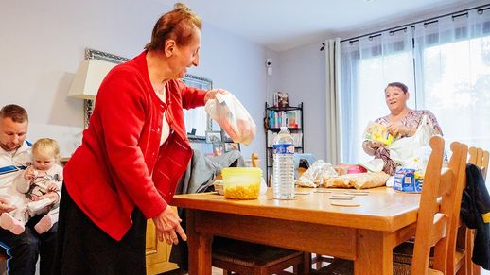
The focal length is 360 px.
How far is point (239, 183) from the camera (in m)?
1.325
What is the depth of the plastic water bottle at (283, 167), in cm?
137.5
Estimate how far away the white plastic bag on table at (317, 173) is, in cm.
196.0
